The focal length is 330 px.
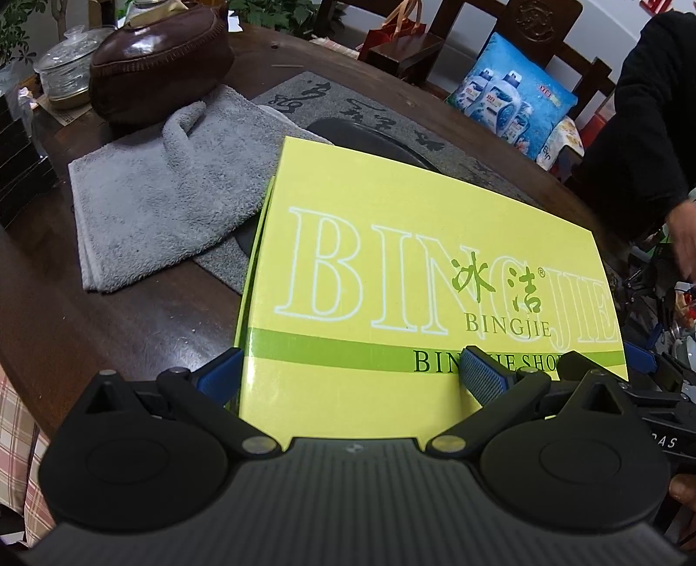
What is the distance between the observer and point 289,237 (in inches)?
5.83

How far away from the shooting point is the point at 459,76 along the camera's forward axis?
47.54 inches

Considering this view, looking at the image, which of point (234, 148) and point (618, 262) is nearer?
point (234, 148)

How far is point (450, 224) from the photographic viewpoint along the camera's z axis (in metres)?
0.185

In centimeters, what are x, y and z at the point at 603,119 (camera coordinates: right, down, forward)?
(115.1, -70.7, 103.9)

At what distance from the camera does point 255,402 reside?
11.5 cm

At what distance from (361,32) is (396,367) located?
5.381 ft

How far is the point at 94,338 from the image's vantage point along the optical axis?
0.689ft

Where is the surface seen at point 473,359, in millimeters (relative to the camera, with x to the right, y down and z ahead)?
(51, 37, 129)

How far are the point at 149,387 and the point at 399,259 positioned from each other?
0.412 ft

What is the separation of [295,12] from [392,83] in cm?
108.0

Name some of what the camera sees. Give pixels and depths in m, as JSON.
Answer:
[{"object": "box lid", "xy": [431, 279], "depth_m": 0.165}]

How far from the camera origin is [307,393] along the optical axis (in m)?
0.122

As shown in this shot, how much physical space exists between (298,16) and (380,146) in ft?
4.146

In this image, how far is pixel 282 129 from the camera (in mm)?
379

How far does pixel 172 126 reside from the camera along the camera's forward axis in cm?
30.5

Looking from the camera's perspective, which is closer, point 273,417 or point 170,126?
point 273,417

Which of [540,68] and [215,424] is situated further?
[540,68]
